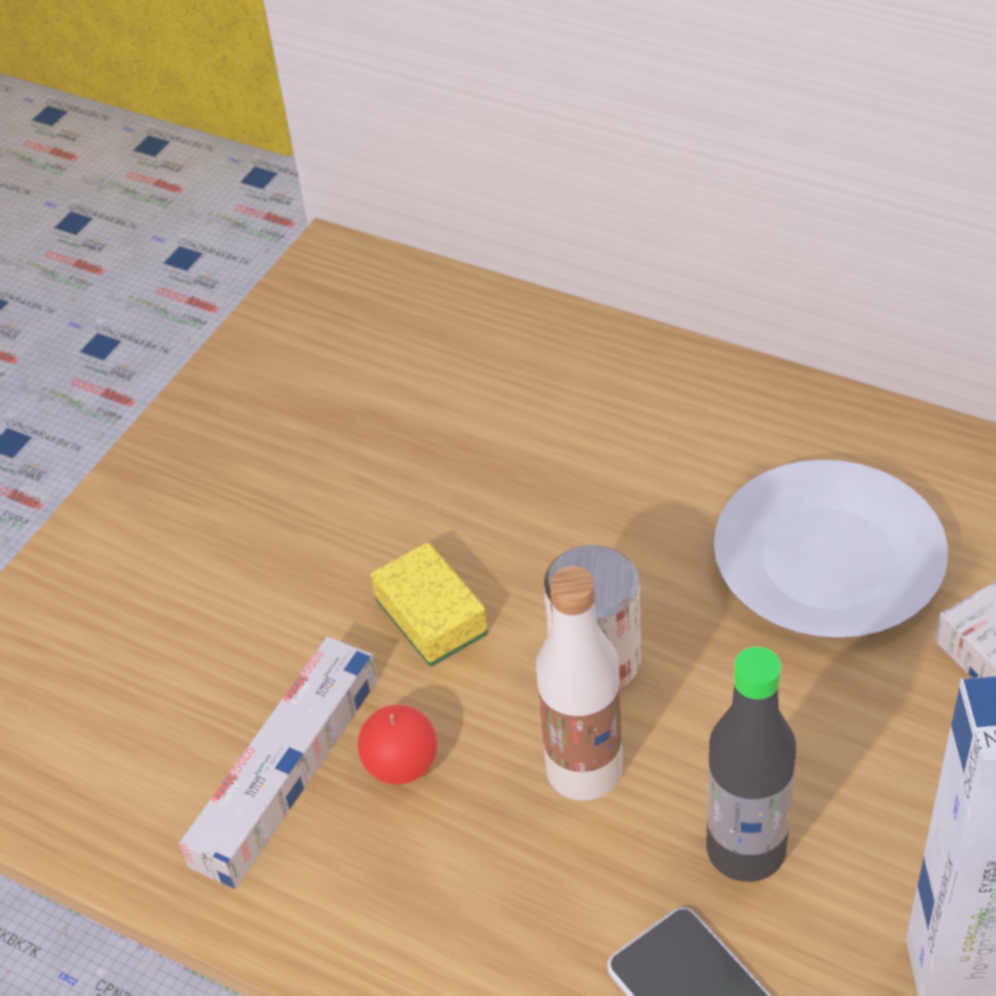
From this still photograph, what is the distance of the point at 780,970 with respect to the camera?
125.8 centimetres

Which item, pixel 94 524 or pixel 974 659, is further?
pixel 94 524

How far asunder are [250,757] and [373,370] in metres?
0.468

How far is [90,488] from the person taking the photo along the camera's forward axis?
5.312 ft

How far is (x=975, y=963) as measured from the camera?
46.29 inches

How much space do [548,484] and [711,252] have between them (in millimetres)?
262

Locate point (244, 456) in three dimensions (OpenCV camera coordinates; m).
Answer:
(-0.234, -0.038, 1.632)

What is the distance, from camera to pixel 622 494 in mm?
1567

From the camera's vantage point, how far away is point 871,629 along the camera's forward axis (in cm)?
142.3

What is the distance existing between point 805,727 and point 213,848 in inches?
18.40

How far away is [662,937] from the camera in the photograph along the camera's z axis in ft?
4.174

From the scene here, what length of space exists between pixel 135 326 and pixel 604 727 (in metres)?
1.749

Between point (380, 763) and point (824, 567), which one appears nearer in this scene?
point (380, 763)

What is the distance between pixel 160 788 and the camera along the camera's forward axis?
139.8 centimetres

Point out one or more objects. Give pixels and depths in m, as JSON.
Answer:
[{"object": "bottle", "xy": [579, 693], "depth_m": 1.258}, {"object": "sponge", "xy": [429, 604], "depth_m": 1.453}]

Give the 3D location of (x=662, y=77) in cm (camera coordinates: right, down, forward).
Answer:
(14.0, -35.7, 149.8)

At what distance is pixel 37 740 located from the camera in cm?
143.7

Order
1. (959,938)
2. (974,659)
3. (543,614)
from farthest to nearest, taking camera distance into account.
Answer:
(543,614)
(974,659)
(959,938)
